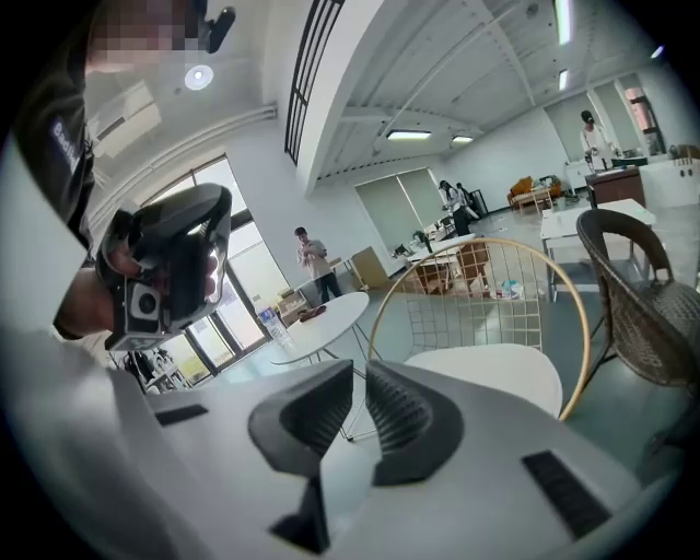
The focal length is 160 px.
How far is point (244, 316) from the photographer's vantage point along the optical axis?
3.089 meters

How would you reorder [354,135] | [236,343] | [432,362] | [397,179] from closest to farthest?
1. [432,362]
2. [354,135]
3. [236,343]
4. [397,179]

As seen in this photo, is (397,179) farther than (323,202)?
Yes

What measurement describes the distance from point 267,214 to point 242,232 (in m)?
0.699

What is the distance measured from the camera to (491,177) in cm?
396.4

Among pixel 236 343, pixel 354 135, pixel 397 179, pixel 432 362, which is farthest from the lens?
pixel 397 179

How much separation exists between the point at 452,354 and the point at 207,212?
55.1cm

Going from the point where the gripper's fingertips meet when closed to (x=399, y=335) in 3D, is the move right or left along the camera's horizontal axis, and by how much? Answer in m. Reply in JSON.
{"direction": "right", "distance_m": 0.440}

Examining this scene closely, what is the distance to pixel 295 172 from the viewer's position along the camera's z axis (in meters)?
3.213

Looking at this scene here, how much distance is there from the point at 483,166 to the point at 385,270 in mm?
4862

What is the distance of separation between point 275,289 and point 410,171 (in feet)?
17.063

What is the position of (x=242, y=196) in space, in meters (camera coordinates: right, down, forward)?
(-2.327, -1.693, 2.828)

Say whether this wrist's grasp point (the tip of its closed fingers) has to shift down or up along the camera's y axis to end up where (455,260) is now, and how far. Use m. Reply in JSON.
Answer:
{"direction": "up", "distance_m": 0.198}

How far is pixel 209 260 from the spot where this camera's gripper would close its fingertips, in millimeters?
142

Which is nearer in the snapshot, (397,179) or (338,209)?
(338,209)

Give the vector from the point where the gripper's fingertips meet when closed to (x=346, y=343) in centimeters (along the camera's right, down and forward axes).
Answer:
(-9.8, 71.6, 175.5)

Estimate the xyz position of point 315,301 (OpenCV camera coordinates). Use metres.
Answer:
(-0.712, 0.414, 2.916)

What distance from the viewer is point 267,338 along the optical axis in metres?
3.251

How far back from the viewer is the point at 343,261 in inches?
136.85

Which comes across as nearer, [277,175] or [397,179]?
[277,175]

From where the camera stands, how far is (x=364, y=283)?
372.2 centimetres

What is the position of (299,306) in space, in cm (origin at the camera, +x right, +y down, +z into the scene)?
(-92.3, 47.0, 263.4)

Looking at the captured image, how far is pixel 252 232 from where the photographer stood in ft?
10.378

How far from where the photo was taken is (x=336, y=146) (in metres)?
2.429

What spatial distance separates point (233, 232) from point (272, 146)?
7.140ft

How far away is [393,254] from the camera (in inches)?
167.57

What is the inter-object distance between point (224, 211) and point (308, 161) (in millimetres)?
2941
